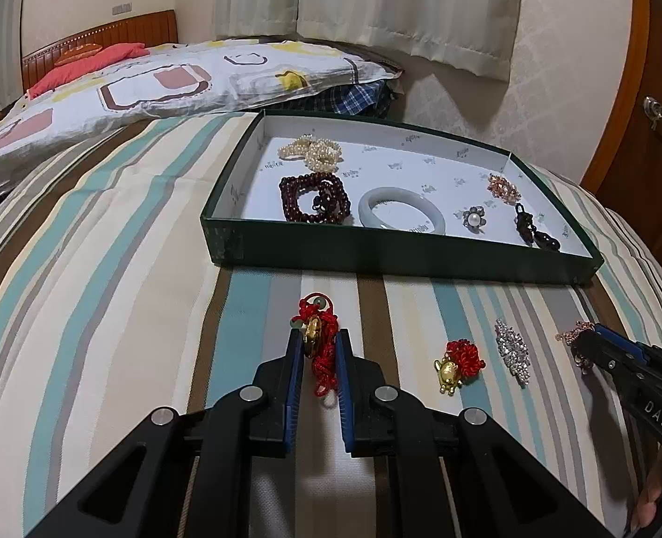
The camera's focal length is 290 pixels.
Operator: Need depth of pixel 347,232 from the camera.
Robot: Maybe 14.8 cm.
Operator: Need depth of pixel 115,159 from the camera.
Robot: Maybe 25.2 cm.
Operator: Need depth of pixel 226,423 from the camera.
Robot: Maybe 6.0 cm.
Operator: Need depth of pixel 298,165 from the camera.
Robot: Maybe 25.8 cm.
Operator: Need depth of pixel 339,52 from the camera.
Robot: Maybe 79.7 cm.
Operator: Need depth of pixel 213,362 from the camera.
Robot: Maybe 12.4 cm.
